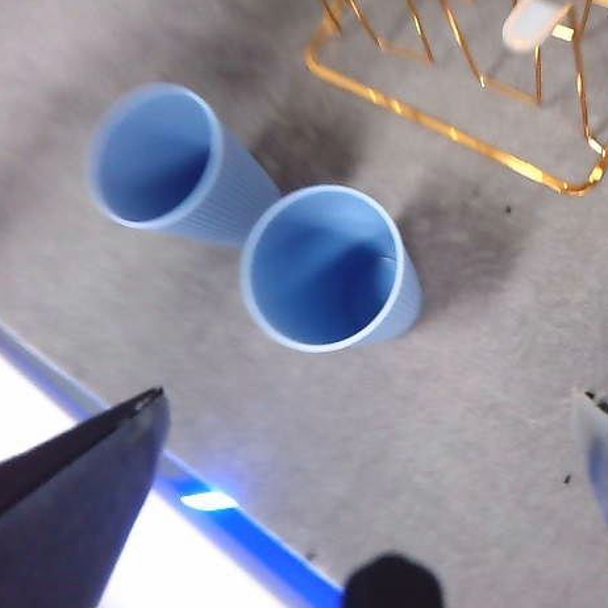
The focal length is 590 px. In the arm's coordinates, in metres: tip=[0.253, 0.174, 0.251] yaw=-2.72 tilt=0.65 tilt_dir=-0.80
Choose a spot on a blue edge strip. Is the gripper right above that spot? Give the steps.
Blue edge strip: at (299, 584)
Where the gripper would land: (480, 422)
Gap right in the image: about -0.115 m
Gap up in the image: about -0.098 m
Image right, in the arm's axes = (cos(yaw), sin(yaw)) = (cos(-2.72), sin(-2.72)) = (-0.912, -0.409)
Image up, in the arm's axes = (-sin(yaw), cos(yaw)) = (0.409, -0.912)
Move = gap right * image right + gap up * image up = -0.115 * (-0.912, -0.409) + (-0.098) * (0.409, -0.912) = (0.065, 0.136) m
Target = tip + move = (0.253, 0.174) + (0.065, 0.136) = (0.318, 0.310) m
Distance to move = sqrt(0.065^2 + 0.136^2) = 0.151 m
Lined up (within 0.02 m)? 0.151 >= 0.02, so no
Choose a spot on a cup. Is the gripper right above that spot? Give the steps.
Cup: at (173, 173)
Where the gripper would land: (480, 422)
Gap right in the image: about -0.190 m
Gap up in the image: about 0.158 m
Image right, in the arm's axes = (cos(yaw), sin(yaw)) = (cos(-2.72), sin(-2.72)) = (-0.912, -0.409)
Image up, in the arm's axes = (-sin(yaw), cos(yaw)) = (0.409, -0.912)
Move = gap right * image right + gap up * image up = -0.190 * (-0.912, -0.409) + 0.158 * (0.409, -0.912) = (0.238, -0.066) m
Target = tip + move = (0.253, 0.174) + (0.238, -0.066) = (0.491, 0.108) m
Distance to move = sqrt(0.238^2 + (-0.066)^2) = 0.247 m
Lined up (within 0.02 m)? 0.247 >= 0.02, so no
